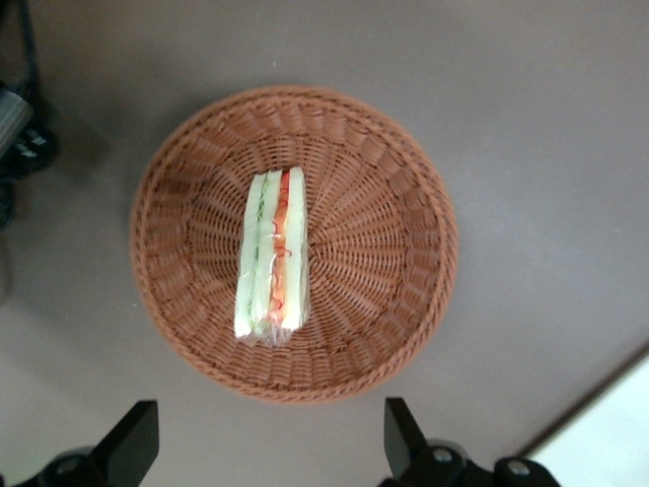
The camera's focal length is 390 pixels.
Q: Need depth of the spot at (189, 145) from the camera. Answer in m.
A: That's 0.337 m.
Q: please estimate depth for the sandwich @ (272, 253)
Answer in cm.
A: It's about 30.8 cm away.
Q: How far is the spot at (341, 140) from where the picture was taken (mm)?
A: The depth is 356 mm.
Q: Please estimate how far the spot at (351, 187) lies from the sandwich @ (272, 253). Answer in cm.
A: Best guess: 11.0 cm.
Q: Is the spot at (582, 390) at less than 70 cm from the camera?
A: Yes.
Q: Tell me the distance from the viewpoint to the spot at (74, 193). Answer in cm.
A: Around 40.2 cm.
